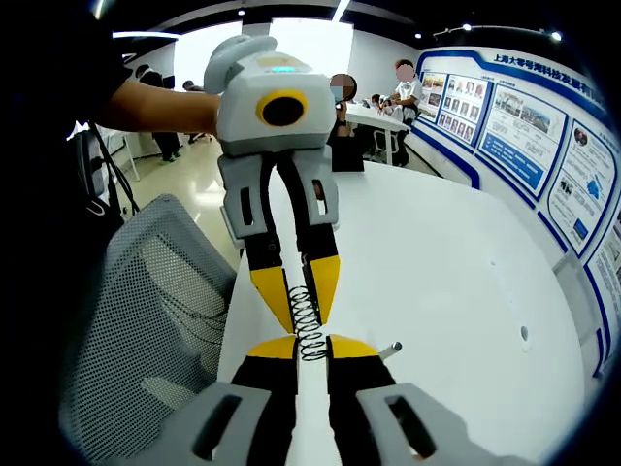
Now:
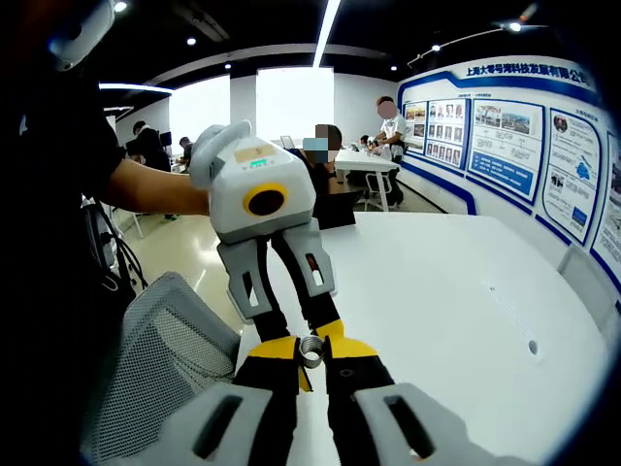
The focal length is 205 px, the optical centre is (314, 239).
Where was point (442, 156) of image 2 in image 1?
[454, 130]
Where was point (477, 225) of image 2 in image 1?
[483, 201]
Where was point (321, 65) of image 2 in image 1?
[341, 20]
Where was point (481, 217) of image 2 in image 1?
[487, 195]
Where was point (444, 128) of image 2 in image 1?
[461, 103]
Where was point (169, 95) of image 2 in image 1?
[175, 40]
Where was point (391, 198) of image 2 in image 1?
[396, 159]
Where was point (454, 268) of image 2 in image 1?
[458, 233]
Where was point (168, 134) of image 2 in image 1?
[171, 78]
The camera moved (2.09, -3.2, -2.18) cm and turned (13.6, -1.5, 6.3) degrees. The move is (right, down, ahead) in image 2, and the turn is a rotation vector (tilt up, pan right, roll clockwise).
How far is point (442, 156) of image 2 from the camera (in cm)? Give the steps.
In image 1: (454, 130)
Lens distortion: too large to triangulate
Estimated depth ≈ 262.3 cm
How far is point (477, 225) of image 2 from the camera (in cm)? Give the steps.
In image 1: (483, 201)
Lens distortion: too large to triangulate
Estimated depth ≈ 71.1 cm
